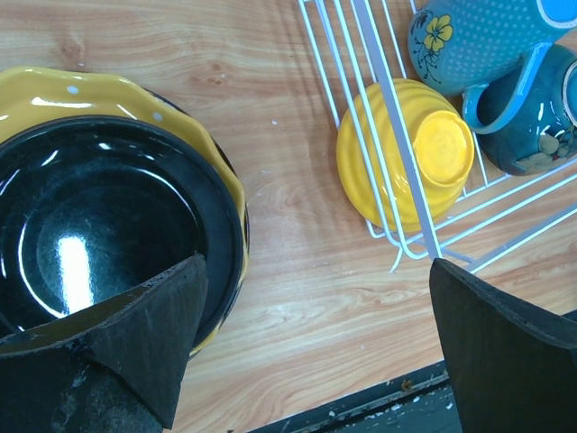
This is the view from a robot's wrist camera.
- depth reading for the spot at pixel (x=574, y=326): 8.0 cm
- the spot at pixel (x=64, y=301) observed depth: 23.5 cm
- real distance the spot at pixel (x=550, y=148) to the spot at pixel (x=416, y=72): 13.5 cm
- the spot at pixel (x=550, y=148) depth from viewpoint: 31.5 cm
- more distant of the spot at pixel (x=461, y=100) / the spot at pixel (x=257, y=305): the spot at pixel (x=461, y=100)
